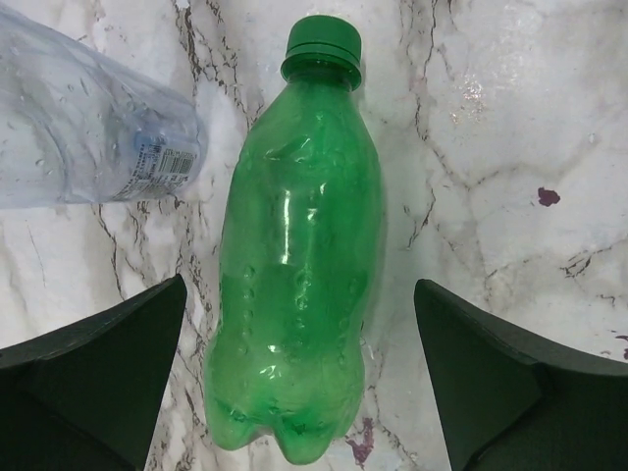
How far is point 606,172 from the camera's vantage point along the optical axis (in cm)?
16.2

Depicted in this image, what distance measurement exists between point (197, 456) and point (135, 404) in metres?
0.125

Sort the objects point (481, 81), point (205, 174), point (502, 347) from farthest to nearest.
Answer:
point (205, 174) → point (481, 81) → point (502, 347)

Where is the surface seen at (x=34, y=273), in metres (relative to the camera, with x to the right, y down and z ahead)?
(-0.155, 0.018, 0.208)

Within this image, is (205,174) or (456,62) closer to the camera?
(456,62)

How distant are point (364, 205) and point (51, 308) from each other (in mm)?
185

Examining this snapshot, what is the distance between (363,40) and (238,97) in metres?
0.062

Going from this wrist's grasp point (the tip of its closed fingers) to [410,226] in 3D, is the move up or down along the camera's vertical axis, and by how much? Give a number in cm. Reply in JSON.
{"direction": "up", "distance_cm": 2.5}

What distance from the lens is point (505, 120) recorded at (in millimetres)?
165

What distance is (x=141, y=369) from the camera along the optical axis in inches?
4.39

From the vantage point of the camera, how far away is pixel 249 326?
128mm

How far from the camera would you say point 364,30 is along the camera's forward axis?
167 mm

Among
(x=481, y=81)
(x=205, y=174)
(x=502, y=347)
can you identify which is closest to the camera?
(x=502, y=347)

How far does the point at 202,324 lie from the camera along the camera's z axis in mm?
199

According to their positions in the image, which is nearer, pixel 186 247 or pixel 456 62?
pixel 456 62

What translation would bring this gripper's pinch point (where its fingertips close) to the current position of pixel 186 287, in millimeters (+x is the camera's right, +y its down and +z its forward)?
(-60, 5, 48)

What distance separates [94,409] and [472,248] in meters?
0.153

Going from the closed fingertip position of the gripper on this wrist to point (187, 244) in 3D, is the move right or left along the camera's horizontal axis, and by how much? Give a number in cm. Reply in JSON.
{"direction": "left", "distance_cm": 5.8}

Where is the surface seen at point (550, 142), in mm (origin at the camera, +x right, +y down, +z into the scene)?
(100, -42, 163)

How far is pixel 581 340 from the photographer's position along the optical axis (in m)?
0.173

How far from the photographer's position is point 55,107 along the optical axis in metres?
0.097

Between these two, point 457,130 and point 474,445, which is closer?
point 474,445

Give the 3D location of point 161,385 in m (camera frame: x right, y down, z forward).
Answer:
(-0.052, 0.048, 0.127)

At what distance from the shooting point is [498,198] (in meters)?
0.169

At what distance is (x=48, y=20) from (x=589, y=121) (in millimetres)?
255

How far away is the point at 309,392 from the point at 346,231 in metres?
0.057

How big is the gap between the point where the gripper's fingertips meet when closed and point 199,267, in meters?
0.070
